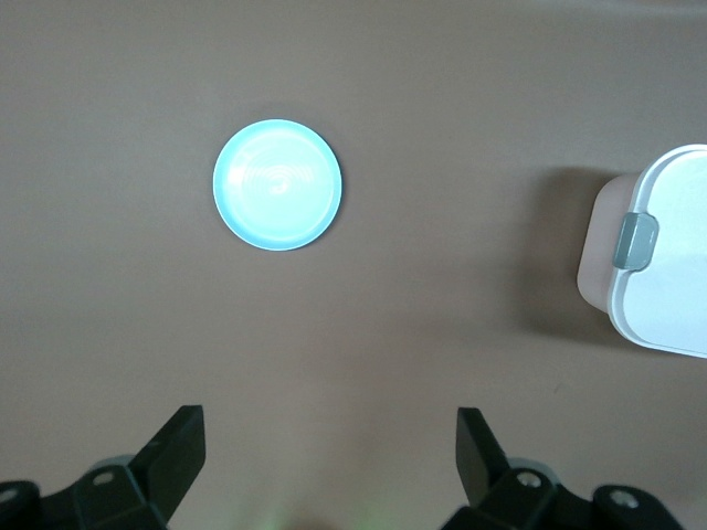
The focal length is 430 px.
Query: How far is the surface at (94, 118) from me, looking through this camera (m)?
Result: 0.617 m
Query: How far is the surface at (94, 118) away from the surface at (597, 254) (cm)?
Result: 73.1 cm
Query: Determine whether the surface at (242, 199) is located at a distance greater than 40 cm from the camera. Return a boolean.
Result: true
